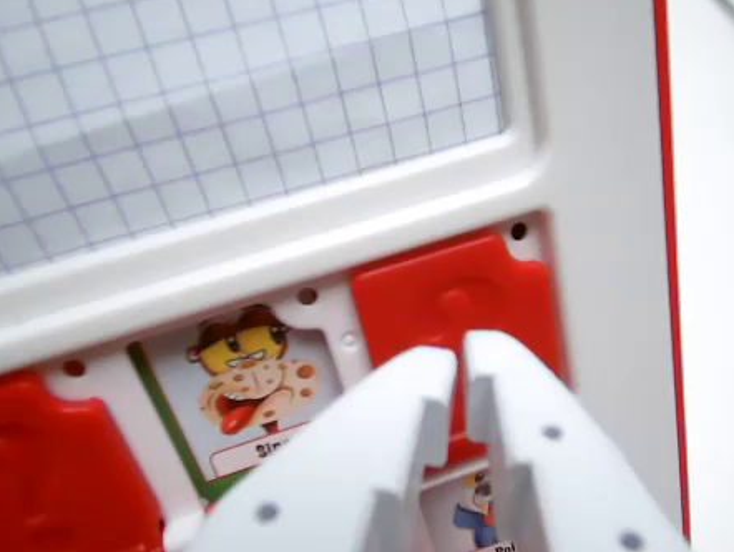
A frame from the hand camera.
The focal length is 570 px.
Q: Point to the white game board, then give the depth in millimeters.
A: (595, 115), 72mm
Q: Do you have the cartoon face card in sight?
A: yes
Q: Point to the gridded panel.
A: (180, 65)
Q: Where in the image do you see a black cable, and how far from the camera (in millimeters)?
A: There isn't a black cable in this view.
